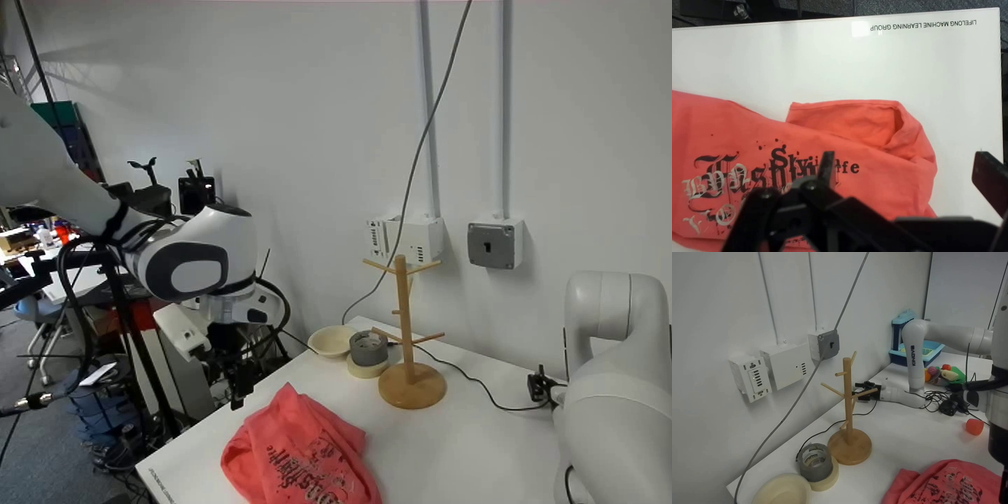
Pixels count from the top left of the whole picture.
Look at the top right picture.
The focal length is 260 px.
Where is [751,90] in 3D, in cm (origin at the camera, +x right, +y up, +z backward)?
(-11.8, 4.7, -35.0)

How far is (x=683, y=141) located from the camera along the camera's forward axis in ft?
1.08

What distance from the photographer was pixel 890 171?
13.99 inches

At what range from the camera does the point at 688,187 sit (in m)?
0.33

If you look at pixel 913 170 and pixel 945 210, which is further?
pixel 945 210

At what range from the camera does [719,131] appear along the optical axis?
334 mm

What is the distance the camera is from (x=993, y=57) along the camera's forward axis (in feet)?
1.27

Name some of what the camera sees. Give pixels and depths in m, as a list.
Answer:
- orange cloth [733,123]: 0.336 m

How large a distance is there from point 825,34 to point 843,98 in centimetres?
9.1

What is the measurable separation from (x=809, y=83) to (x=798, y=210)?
26.4 centimetres

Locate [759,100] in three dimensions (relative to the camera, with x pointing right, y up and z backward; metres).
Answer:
(-0.109, 0.034, -0.353)

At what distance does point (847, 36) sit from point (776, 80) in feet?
0.38

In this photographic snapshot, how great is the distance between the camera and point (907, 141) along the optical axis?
366mm

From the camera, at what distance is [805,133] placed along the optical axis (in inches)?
13.49

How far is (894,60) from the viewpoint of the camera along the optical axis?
369 mm

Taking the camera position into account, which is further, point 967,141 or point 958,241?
point 967,141

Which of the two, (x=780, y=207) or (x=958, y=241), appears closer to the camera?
(x=958, y=241)

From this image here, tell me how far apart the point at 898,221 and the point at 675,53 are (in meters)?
0.35
